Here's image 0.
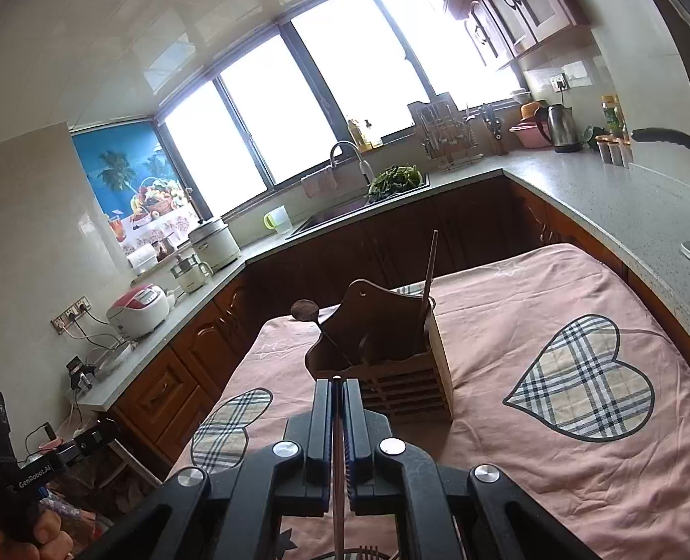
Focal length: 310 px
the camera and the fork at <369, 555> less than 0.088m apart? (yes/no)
No
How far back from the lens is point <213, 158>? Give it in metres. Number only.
2.25
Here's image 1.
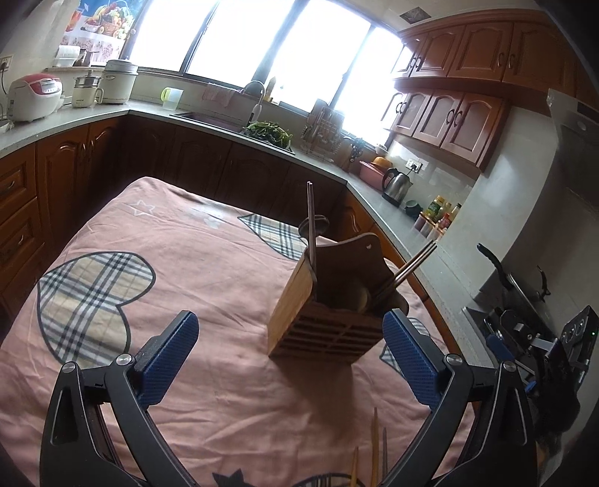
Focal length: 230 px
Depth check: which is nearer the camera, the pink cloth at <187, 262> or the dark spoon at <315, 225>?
dark spoon
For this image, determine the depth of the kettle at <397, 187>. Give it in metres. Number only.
1.40
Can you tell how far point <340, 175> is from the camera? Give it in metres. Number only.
1.39
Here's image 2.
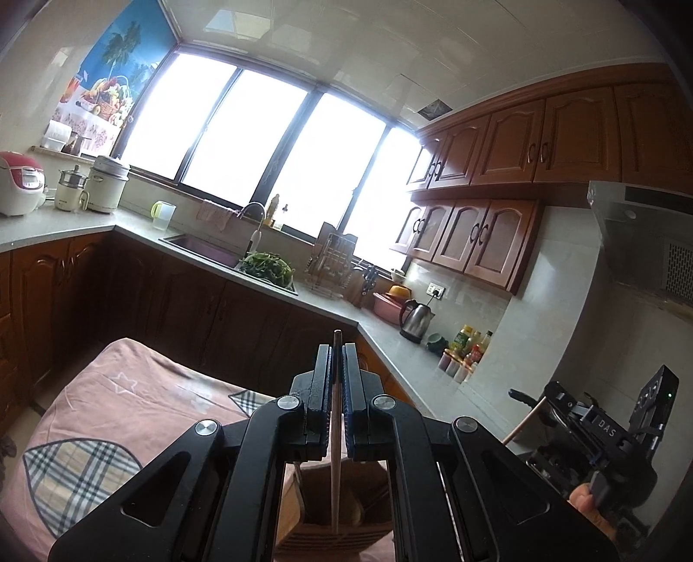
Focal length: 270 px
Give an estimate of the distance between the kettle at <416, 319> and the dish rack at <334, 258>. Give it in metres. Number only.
0.64
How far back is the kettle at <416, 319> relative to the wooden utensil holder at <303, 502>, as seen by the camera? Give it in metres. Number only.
1.33
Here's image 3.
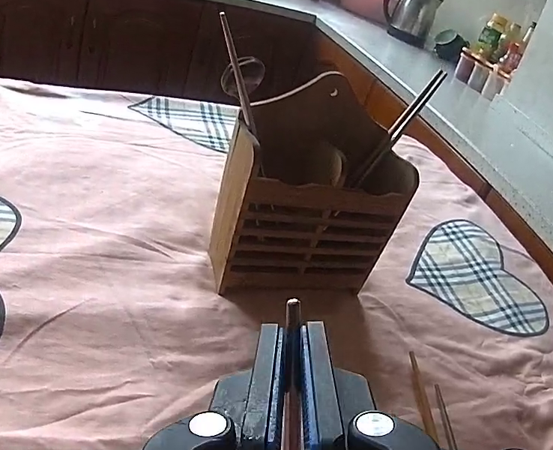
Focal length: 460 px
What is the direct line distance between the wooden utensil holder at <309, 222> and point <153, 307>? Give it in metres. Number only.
0.14
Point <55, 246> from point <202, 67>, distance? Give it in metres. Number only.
1.17
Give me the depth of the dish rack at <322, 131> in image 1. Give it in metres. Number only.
1.51
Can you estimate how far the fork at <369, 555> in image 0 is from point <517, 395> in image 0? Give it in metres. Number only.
0.25
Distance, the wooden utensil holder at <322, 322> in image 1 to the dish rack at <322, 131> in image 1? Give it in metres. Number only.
1.56
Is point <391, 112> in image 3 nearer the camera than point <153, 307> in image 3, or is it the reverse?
point <153, 307> in image 3
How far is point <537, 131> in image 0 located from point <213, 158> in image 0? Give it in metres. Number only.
2.30
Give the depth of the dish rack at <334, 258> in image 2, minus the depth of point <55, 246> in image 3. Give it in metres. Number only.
1.34
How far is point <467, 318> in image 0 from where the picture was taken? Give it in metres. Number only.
0.50
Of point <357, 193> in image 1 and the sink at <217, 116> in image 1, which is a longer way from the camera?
sink at <217, 116> in image 1
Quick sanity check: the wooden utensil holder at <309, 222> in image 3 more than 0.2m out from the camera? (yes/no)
Yes
